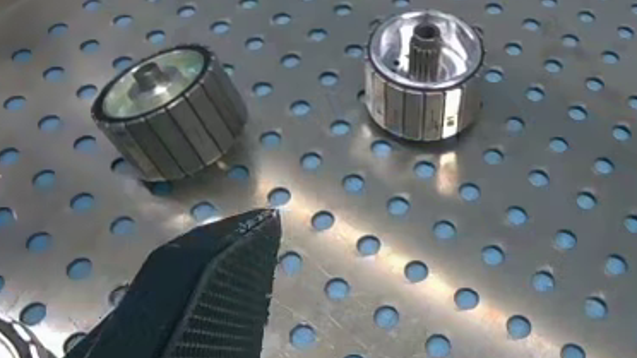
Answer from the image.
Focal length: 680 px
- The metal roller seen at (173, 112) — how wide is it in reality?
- 4 cm.
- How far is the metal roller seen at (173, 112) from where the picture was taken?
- 19 cm.
